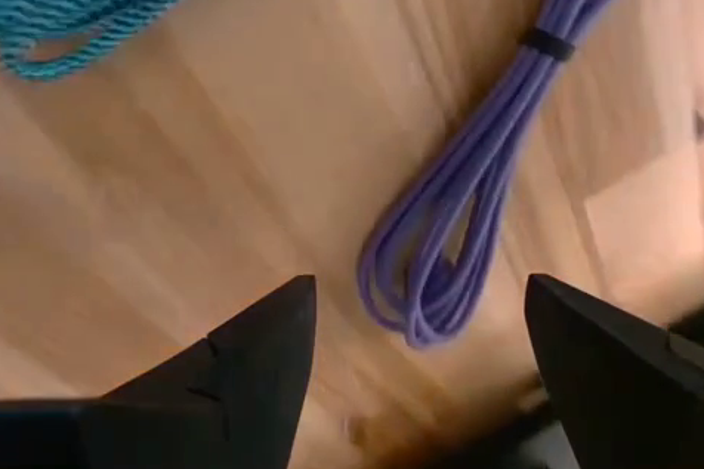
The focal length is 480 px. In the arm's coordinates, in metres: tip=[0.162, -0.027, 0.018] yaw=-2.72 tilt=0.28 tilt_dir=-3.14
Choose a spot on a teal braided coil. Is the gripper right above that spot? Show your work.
Teal braided coil: at (86, 5)
Where the gripper would land: (392, 225)
Error right in the image: about -0.063 m
Error up in the image: about 0.059 m
Image right, in the arm's axes = (cos(yaw), sin(yaw)) = (cos(-2.72), sin(-2.72)) = (-0.912, -0.409)
Image up, in the arm's axes = (-sin(yaw), cos(yaw)) = (0.409, -0.912)
Move = error right * image right + error up * image up = -0.063 * (-0.912, -0.409) + 0.059 * (0.409, -0.912) = (0.082, -0.028) m
Goal = tip + move = (0.162, -0.027) + (0.082, -0.028) = (0.244, -0.055) m
Length of the move = sqrt(0.082^2 + (-0.028)^2) = 0.087 m
Lined up (within 0.02 m)? 0.087 >= 0.02, so no
